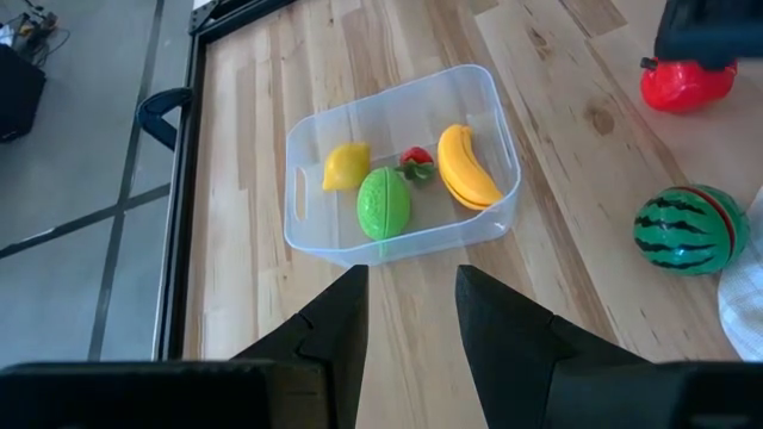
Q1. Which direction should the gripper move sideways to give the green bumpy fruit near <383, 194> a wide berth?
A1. Right.

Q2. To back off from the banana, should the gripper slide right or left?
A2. Left.

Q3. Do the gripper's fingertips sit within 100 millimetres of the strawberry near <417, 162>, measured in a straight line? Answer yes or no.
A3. No.

